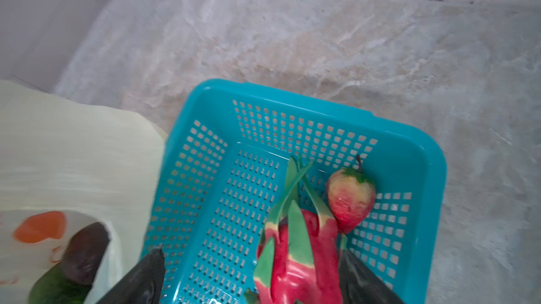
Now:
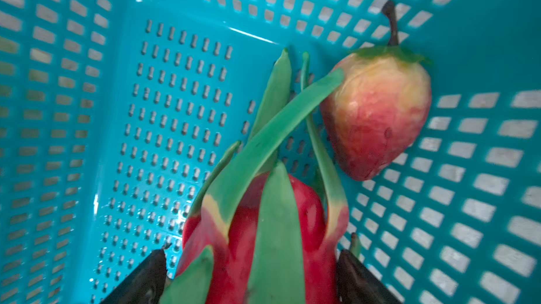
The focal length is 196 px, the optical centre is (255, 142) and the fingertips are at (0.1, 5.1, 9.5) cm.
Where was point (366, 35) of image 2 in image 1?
[350, 167]
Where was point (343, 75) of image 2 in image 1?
[334, 179]
